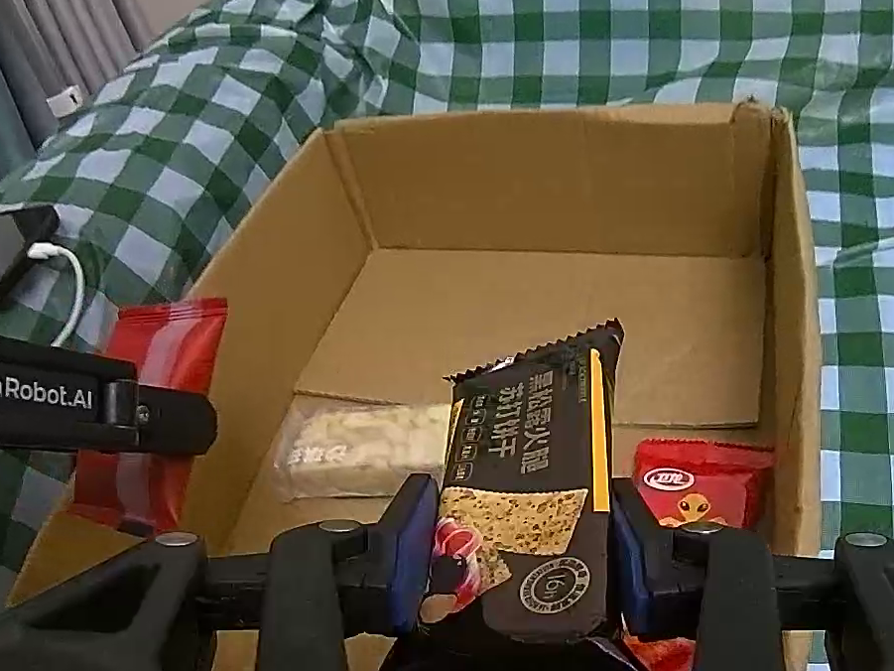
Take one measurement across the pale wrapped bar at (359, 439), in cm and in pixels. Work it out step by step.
Actual span ≈ 4.6 cm
Opposite edges: (358, 497), (361, 404)
Span in pixels = √((361 − 358)² + (497 − 404)²) = 93 px
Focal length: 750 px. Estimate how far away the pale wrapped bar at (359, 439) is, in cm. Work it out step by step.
Distance from the camera = focal length × actual span ÷ span in pixels = 750 × 4.6 ÷ 93 = 37.1 cm
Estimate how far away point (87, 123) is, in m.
0.466
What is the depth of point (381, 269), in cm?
47.4
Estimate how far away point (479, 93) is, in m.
0.634
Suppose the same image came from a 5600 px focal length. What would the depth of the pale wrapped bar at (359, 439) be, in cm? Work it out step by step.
Distance from the camera = focal length × actual span ÷ span in pixels = 5600 × 4.6 ÷ 93 = 277.0 cm
